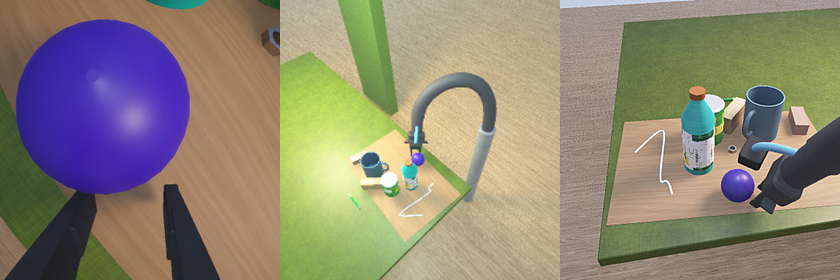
the nut at (271, 44) depth value - 12.3 centimeters
closest to lens, the ball at (102, 107) or the point at (129, 242) - the ball at (102, 107)
camera depth of the point at (106, 4) - 12.3 centimeters
sensor-to-point at (186, 152) distance - 11.9 centimeters
distance between the nut at (271, 44) and the point at (129, 242) - 15.9 centimeters
distance from camera to the point at (243, 46) - 13.0 centimeters
the point at (198, 11) to the ball at (102, 107) straight line - 12.3 centimeters
